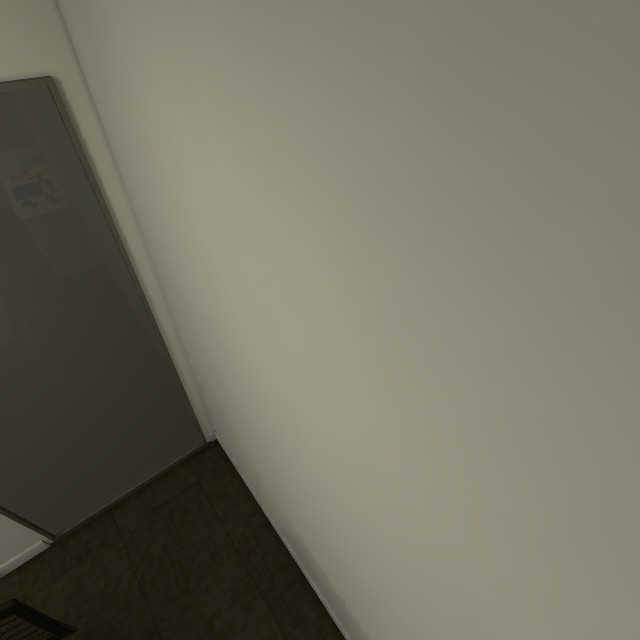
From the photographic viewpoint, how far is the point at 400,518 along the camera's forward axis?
0.66 meters

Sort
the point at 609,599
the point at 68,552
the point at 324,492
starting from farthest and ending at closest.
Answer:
the point at 68,552
the point at 324,492
the point at 609,599

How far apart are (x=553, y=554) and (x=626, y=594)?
6.1 centimetres

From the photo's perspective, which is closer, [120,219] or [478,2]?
[478,2]

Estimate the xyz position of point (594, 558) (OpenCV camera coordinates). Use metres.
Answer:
(0.252, 0.219, 0.338)

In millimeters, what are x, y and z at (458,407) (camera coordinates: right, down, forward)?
(148, 94, 396)

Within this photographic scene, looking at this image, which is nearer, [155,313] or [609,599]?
[609,599]

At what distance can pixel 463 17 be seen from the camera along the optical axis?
22.7cm

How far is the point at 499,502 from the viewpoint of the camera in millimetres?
412

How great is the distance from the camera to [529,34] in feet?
0.67

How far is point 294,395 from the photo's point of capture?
82.4 centimetres

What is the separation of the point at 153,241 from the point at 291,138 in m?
1.07

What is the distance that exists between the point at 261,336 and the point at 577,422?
24.82 inches

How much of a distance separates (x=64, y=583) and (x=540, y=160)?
2.83 meters

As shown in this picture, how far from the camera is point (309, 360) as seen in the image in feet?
2.18

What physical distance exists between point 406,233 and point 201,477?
2.53 metres

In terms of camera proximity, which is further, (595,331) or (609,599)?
(609,599)

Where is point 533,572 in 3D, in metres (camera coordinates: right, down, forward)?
(0.243, 0.288, 0.420)

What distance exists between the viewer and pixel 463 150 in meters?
0.27

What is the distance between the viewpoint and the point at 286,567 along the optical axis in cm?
211.1

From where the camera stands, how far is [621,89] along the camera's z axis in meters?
0.19

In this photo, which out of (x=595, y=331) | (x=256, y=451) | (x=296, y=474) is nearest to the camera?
(x=595, y=331)

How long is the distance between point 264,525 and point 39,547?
1.26 m
